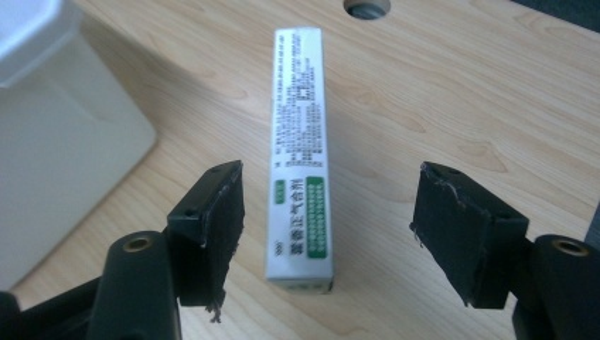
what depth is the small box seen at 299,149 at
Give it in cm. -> around 14.6cm
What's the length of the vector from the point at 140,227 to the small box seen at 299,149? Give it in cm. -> around 15.6cm
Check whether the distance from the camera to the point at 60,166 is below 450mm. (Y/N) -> Y
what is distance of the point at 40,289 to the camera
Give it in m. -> around 0.215m
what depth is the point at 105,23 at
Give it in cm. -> around 32.9cm
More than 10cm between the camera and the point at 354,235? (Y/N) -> Y
